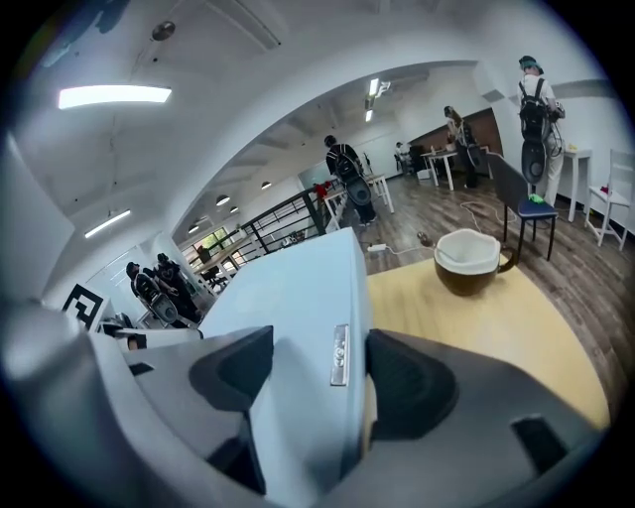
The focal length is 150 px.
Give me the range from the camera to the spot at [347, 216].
Judging by eye, the spot at [347, 216] is 12.5 feet from the camera.
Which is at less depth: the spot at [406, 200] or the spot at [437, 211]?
Of the spot at [406, 200] and the spot at [437, 211], the shallower in depth is the spot at [437, 211].
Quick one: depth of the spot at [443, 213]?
The depth of the spot at [443, 213] is 6.1 feet.
